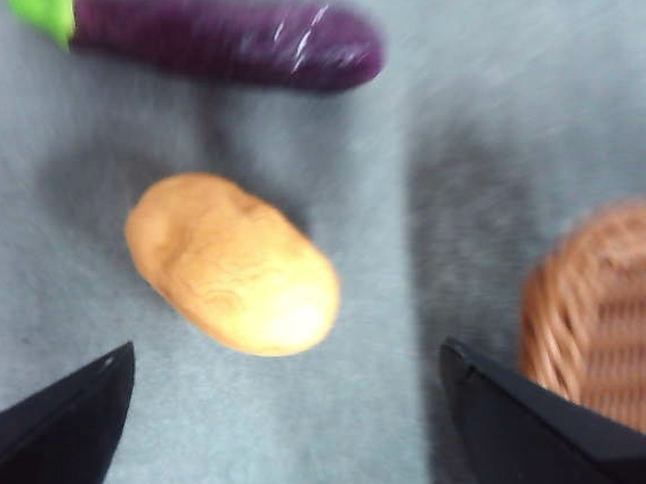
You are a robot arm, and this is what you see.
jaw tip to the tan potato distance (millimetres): 81
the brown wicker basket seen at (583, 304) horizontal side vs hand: right
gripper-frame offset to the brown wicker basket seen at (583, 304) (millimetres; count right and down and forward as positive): (125, 26, 85)
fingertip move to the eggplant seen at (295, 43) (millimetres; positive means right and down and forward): (3, -79, 155)
